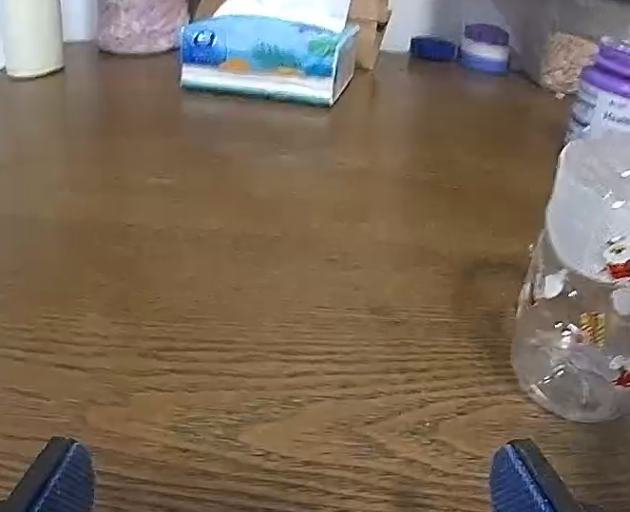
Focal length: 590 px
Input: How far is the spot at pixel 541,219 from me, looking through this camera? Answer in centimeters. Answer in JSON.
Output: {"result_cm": 33.3}
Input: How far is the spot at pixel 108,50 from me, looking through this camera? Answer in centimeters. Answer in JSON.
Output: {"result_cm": 58.6}
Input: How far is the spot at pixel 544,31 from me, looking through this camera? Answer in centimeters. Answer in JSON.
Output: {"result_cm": 58.5}
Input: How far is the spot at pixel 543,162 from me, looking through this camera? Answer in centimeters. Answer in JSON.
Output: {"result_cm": 41.0}
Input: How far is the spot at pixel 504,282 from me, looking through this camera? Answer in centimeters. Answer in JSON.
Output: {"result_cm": 27.4}
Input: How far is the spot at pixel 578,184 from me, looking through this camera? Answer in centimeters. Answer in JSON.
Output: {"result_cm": 16.6}
